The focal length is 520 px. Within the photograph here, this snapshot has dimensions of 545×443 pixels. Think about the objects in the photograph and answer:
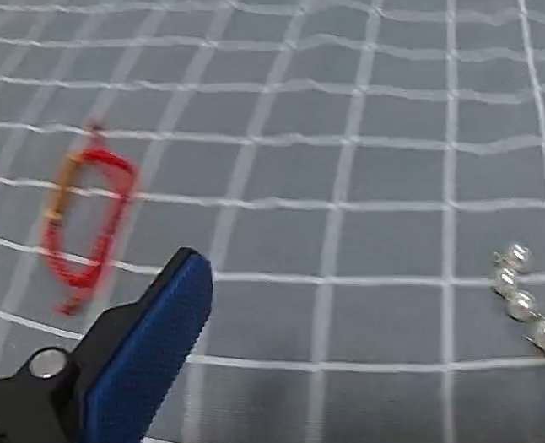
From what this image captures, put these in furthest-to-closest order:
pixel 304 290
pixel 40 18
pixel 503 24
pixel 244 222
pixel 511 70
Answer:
pixel 40 18 → pixel 503 24 → pixel 511 70 → pixel 244 222 → pixel 304 290

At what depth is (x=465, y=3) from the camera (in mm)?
302

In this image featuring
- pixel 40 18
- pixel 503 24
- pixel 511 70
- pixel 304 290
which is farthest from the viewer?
pixel 40 18

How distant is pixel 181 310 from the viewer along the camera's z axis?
0.110m

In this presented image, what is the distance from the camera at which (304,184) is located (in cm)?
24.2

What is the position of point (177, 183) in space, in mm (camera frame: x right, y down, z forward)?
(-47, -17, 253)

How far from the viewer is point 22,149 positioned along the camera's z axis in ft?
0.926

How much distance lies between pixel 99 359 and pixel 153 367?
13 mm

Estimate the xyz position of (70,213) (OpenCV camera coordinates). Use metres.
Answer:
(-0.104, 0.000, 0.252)

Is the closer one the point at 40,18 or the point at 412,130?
the point at 412,130

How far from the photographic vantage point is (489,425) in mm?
173

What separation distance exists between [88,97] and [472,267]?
0.765ft

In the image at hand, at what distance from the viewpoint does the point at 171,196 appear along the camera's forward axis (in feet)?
0.819

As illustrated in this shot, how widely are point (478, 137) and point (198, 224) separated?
5.60 inches

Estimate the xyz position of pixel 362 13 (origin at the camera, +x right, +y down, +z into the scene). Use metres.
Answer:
(0.054, -0.131, 0.305)

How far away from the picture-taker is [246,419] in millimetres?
192

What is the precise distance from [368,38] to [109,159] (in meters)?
0.166

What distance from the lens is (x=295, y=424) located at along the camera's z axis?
188 millimetres

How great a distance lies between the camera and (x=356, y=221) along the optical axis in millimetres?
227

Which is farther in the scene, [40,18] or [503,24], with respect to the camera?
[40,18]

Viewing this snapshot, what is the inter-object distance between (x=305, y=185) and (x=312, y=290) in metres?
0.053

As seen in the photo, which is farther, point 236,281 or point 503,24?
point 503,24

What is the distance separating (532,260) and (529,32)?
0.163m
